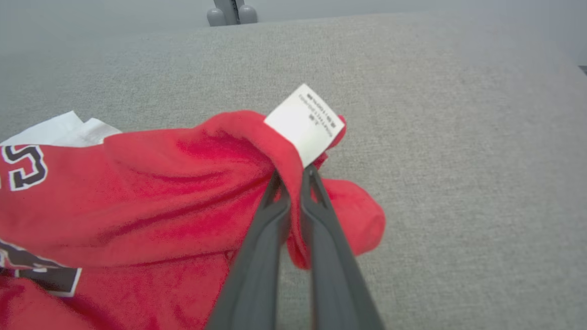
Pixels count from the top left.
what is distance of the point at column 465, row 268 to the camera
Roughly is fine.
14 cm.
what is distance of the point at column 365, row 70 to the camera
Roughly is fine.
23 cm.
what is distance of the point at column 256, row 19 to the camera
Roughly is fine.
55 cm.
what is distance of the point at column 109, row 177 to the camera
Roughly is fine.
14 cm.
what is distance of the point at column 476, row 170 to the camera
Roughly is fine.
17 cm.
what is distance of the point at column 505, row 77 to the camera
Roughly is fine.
22 cm.
